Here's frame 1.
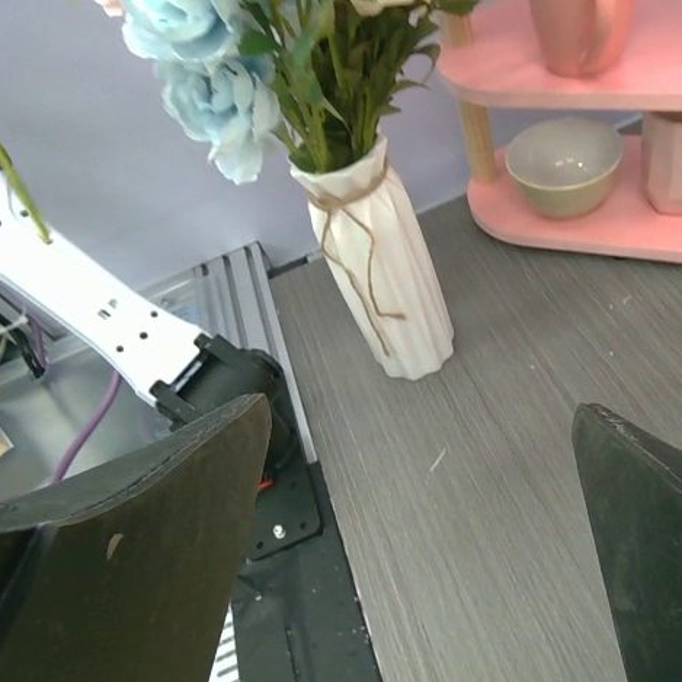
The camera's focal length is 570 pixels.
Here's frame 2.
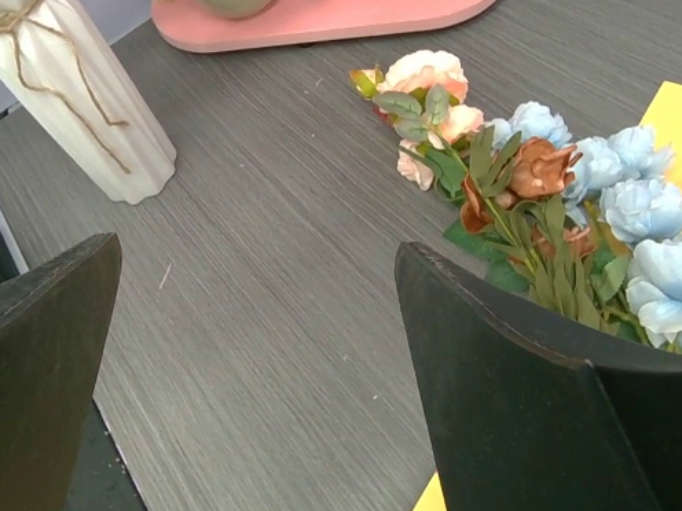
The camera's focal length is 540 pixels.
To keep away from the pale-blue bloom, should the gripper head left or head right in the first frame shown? right
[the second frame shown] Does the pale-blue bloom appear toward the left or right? right
